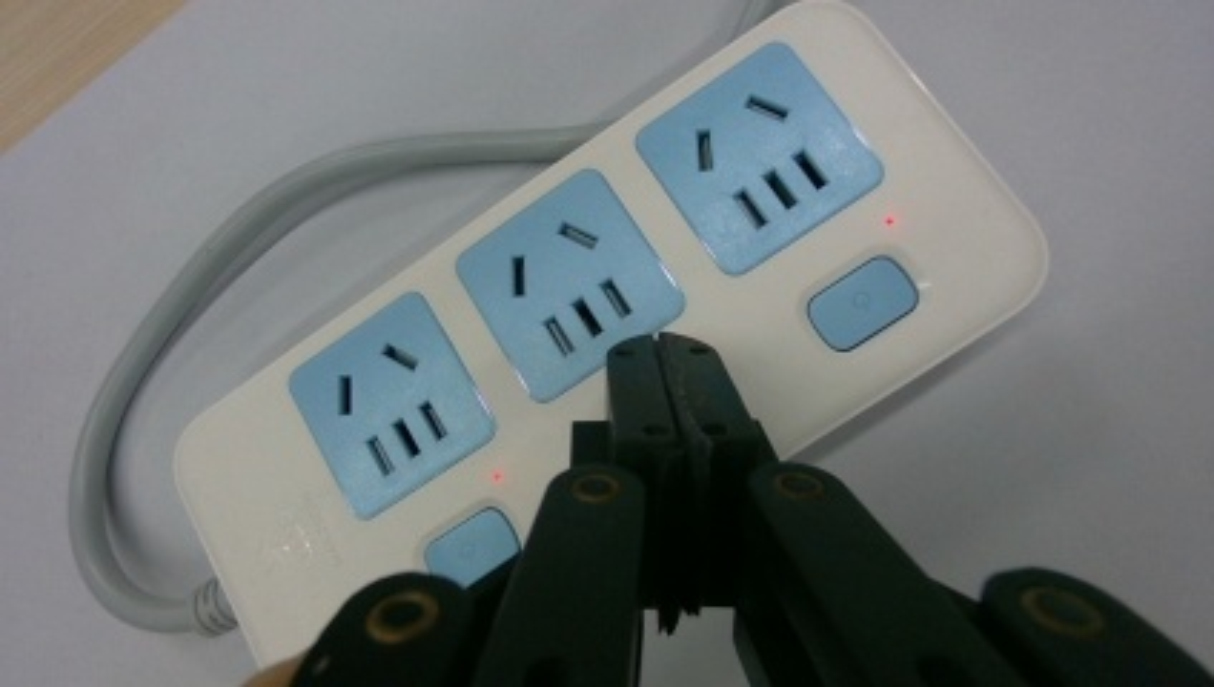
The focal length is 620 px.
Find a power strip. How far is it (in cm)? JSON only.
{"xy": [785, 221], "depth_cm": 11.2}
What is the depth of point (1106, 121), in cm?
13.5
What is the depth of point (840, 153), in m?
0.112
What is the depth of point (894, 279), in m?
0.108
